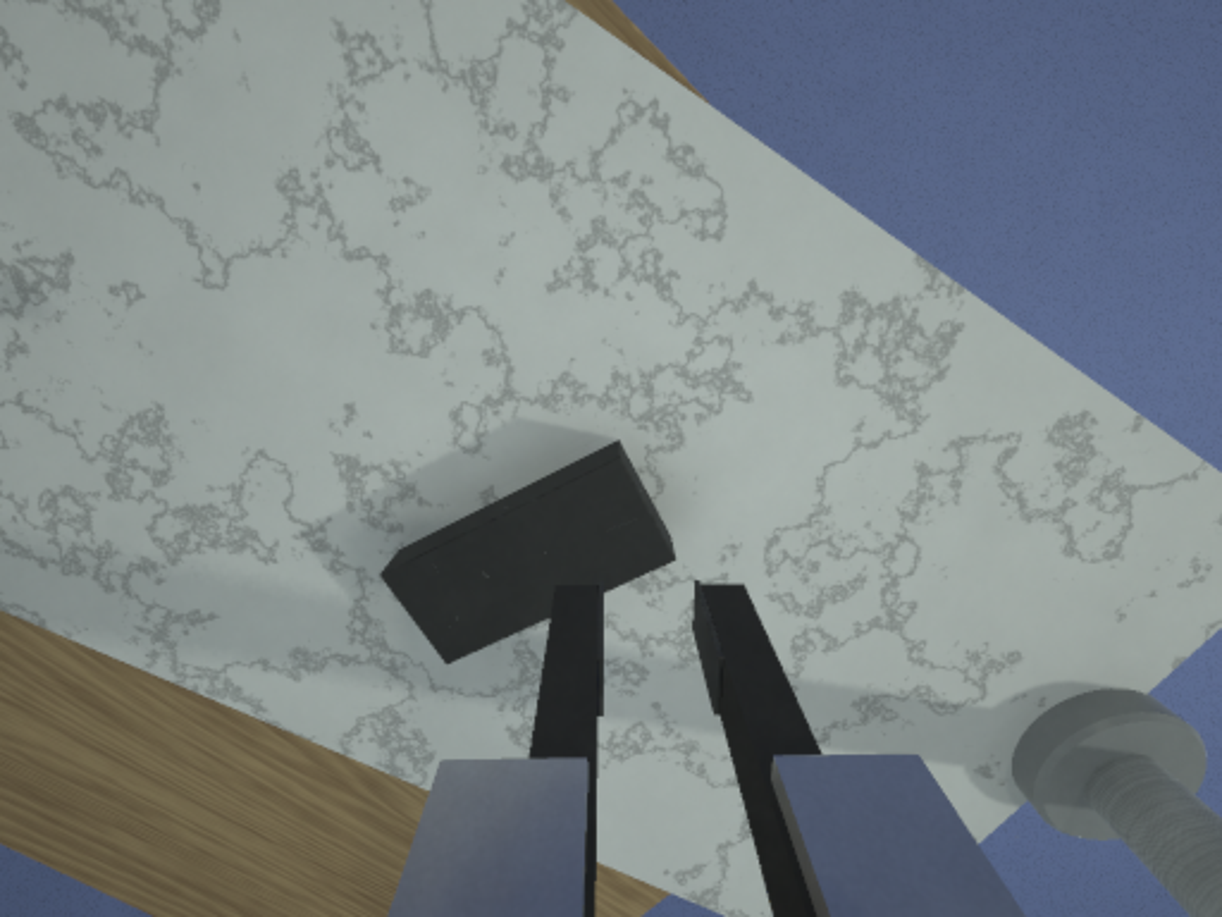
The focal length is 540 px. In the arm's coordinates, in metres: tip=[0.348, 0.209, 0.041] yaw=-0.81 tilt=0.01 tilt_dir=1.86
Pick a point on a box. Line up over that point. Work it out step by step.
Box: at (531, 552)
Spot straight below the gripper: (628, 441)
Error right in the picture ≈ -0.044 m
Error up in the picture ≈ -0.044 m
Picture right, in the arm's axes = (cos(yaw), sin(yaw)) = (cos(-0.81), sin(-0.81)) = (0.689, -0.724)
Picture up, in the arm's axes = (-sin(yaw), cos(yaw)) = (0.724, 0.689)
Move = error right × picture right + error up × picture up = -0.044 × (0.689, -0.724) + (-0.044) × (0.724, 0.689) = (-0.062, 0.002) m
Target = tip + move = (0.348, 0.209) + (-0.062, 0.002) = (0.286, 0.211) m
Distance to move = √((-0.062)² + 0.002²) = 0.062 m
Lined up before the move (within 0.02 m)? 0.062 ≥ 0.02, so no
